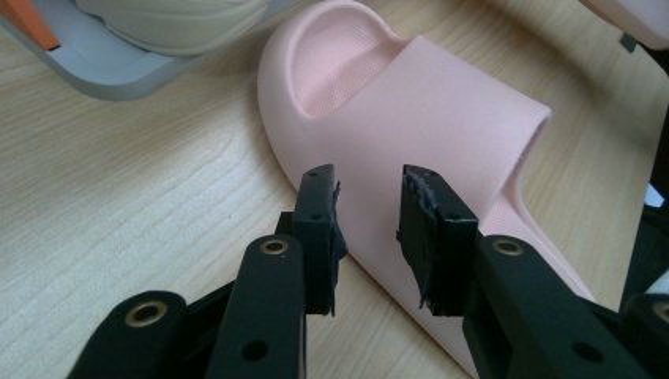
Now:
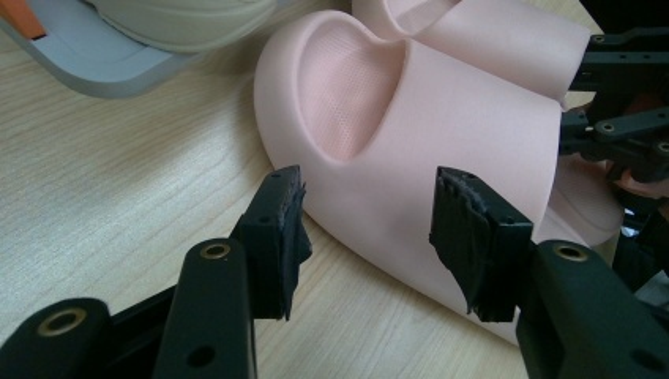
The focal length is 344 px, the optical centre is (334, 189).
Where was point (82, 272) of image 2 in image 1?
[93, 255]
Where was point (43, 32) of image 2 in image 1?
[57, 43]
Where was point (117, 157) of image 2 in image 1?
[124, 152]
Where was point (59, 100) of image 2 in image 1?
[72, 103]
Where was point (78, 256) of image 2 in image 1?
[89, 241]
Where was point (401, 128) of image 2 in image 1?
[386, 109]
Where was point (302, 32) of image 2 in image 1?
[290, 28]
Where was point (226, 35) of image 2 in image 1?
[220, 36]
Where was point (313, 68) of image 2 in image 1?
[303, 62]
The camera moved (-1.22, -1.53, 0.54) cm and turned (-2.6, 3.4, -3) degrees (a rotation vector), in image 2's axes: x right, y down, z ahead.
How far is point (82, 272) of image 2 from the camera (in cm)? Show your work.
Same point in image 1: (93, 255)
Lens distortion: small
With the camera's turn undone = (93, 255) rotated by (2.6, -3.4, 3) degrees = (60, 228)
Parallax in y = 228 - 272 = -44 px
Pixels from centre = 228 - 189 = 39 px
Depth = (focal length × move down - pixels from centre × move ahead) / parallax = (344 × (-1.53) - 39 × 0.54) / (-44) = (-526.32 - 21.06) / (-44) = -547.38 / (-44) = 12.4 cm
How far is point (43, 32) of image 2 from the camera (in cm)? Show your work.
Same point in image 1: (57, 43)
Lens distortion: small
With the camera's turn undone = (57, 43) rotated by (2.6, -3.4, 3) degrees = (24, 0)
Parallax in y = 0 - 32 = -32 px
Pixels from centre = 0 - 189 = -189 px
Depth = (focal length × move down - pixels from centre × move ahead) / parallax = (344 × (-1.53) - (-189) × 0.54) / (-32) = (-526.32 - (-102.06)) / (-32) = -424.26 / (-32) = 13.3 cm
